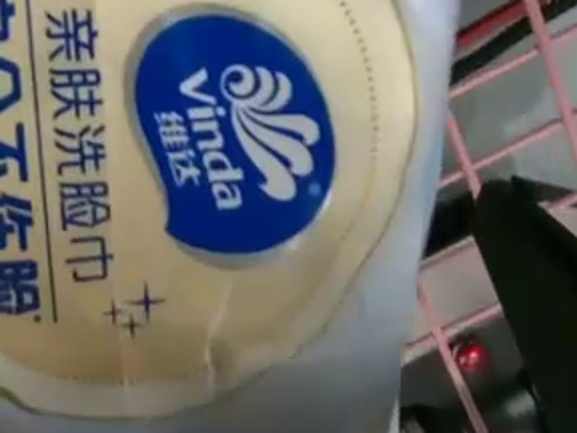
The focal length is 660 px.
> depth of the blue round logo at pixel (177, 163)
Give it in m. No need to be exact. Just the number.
0.07
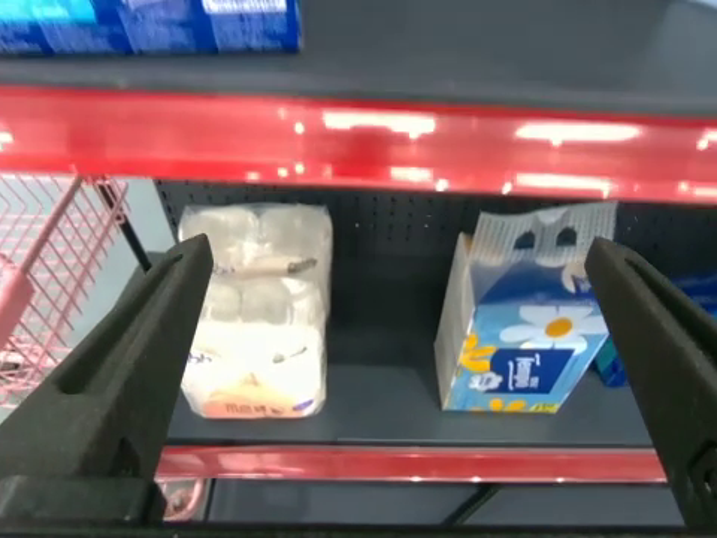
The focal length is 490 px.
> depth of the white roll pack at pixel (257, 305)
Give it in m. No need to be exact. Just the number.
0.47
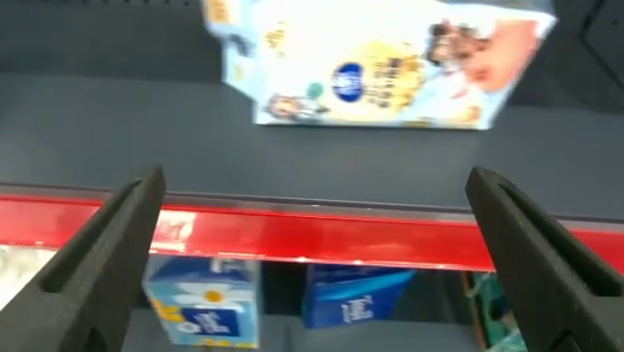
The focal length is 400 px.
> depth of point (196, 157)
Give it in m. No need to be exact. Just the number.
0.31
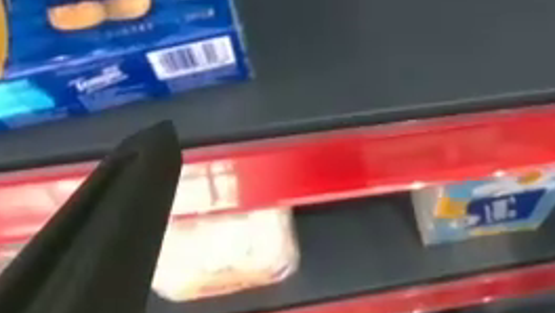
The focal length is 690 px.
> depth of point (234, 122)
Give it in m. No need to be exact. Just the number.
0.36
